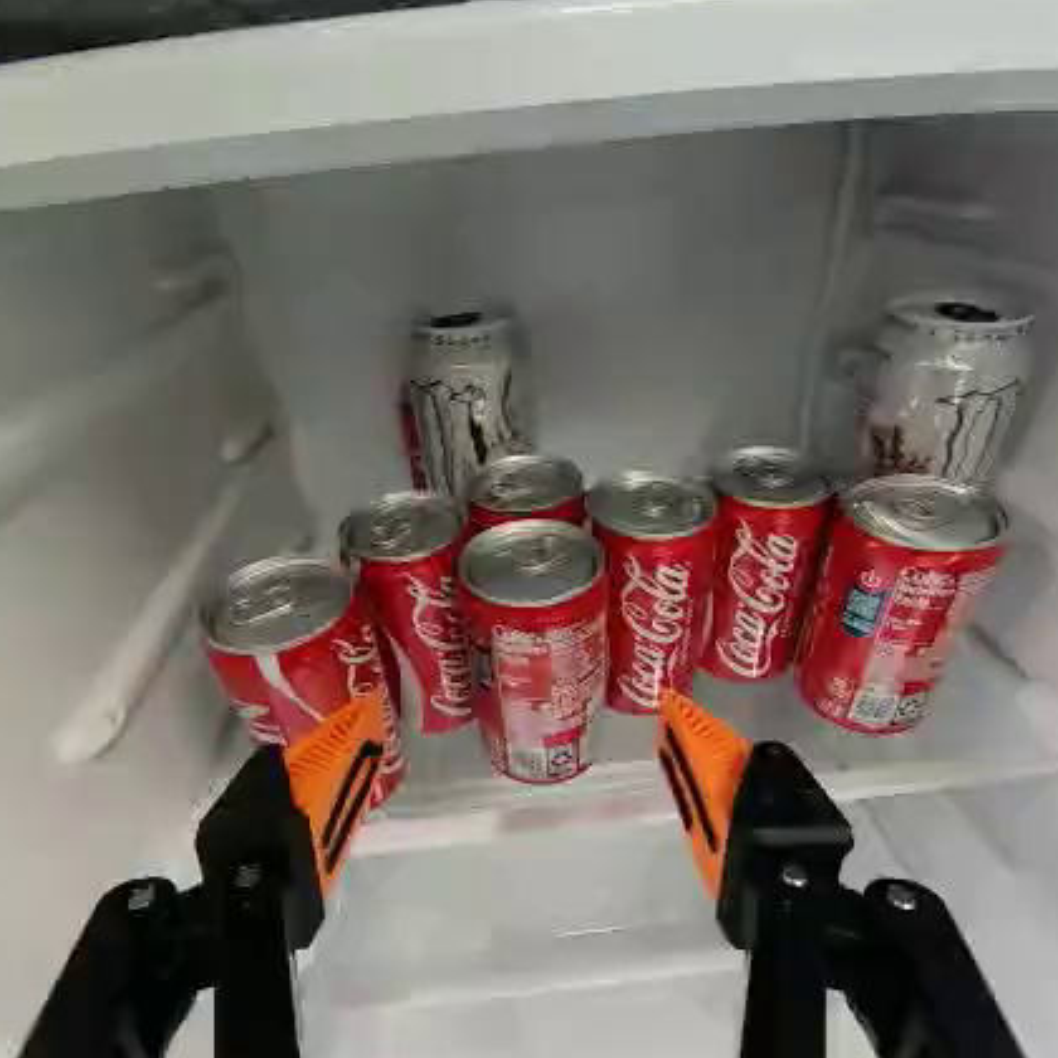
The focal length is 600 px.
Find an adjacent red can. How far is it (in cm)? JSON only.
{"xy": [774, 500], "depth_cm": 24.5}
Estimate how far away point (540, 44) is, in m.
0.11
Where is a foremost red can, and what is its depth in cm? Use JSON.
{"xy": [920, 540], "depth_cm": 21.5}
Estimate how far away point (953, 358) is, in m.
0.24
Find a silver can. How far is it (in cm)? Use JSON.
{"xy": [948, 356], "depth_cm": 23.9}
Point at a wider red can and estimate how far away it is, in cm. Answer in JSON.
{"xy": [293, 641], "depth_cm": 19.7}
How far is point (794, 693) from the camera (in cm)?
28.5
